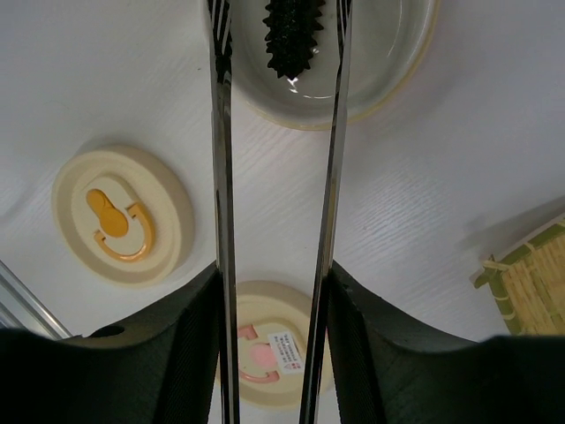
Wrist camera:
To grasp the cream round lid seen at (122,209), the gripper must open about 113 mm.
